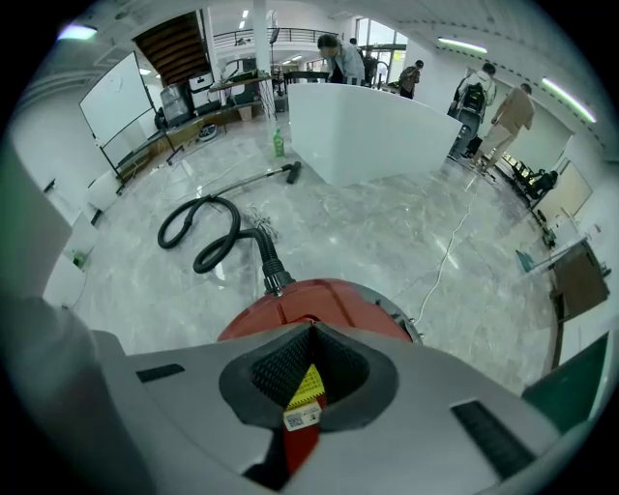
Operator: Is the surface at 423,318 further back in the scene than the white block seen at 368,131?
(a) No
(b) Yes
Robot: a
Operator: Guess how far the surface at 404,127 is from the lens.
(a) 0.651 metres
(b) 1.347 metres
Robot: a
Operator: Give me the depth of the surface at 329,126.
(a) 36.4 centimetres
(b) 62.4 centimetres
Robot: b
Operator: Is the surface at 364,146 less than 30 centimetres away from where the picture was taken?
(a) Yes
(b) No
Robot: b
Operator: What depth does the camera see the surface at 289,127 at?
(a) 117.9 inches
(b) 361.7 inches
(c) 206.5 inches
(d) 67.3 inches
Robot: d
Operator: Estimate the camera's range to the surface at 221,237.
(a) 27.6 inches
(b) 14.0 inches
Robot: a
